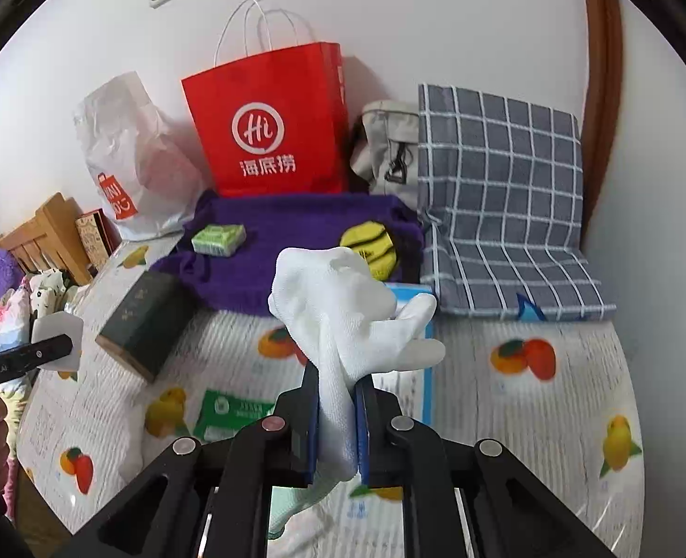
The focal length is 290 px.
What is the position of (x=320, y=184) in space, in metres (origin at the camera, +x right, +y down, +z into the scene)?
(-0.035, -0.150, 0.440)

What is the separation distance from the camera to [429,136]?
0.312 m

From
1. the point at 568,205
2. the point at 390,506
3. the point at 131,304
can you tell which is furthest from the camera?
the point at 568,205

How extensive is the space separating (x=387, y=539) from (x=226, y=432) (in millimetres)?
176

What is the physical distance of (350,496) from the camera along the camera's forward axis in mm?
185

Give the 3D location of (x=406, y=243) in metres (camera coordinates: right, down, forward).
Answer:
(0.078, -0.043, 0.345)

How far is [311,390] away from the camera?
9.2cm

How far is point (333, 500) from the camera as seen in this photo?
184 mm

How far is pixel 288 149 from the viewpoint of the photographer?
15.78 inches

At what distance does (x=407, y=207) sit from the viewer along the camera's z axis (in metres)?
0.405

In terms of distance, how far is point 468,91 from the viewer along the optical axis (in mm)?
289

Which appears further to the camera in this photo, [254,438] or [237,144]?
[237,144]

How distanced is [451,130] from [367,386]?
1.085 ft

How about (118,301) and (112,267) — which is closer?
(118,301)

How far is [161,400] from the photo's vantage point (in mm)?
256

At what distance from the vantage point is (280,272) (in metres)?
0.121

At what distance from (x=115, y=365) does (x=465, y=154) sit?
21.17 inches

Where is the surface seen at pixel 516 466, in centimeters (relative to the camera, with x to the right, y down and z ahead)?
(4.4, 4.6, 5.1)

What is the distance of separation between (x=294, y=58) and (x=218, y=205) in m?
0.287

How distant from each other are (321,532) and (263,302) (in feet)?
0.796

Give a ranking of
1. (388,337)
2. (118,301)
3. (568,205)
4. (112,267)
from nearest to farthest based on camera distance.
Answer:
(388,337)
(568,205)
(118,301)
(112,267)

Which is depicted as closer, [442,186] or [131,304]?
[131,304]

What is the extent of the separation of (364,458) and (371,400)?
0.070ft
